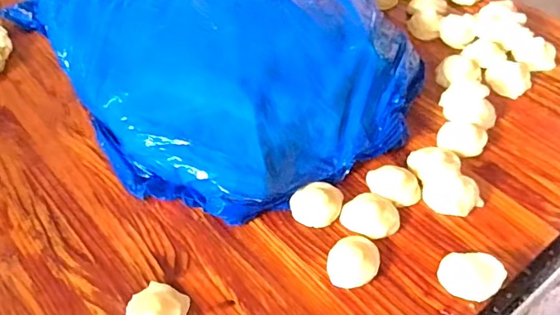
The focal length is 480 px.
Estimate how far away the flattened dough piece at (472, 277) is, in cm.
70.1
